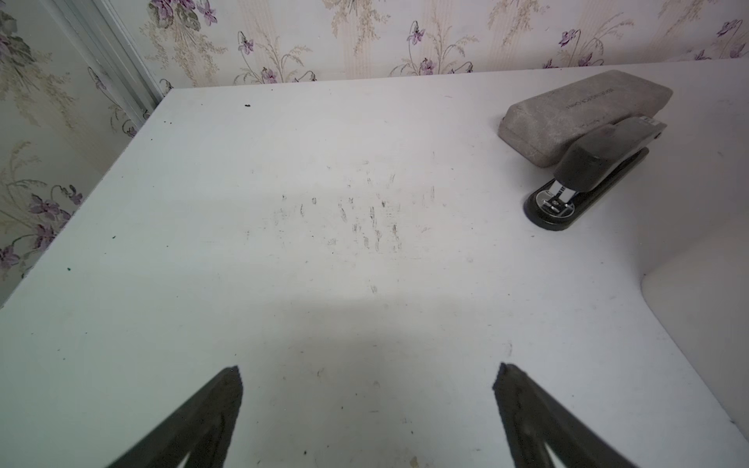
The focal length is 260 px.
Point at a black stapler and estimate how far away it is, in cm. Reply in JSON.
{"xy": [602, 156], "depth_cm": 17.2}
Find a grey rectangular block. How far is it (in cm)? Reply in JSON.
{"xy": [547, 121], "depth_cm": 24.2}
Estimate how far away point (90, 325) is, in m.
0.183
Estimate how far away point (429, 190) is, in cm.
24.4
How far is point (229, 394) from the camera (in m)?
0.087
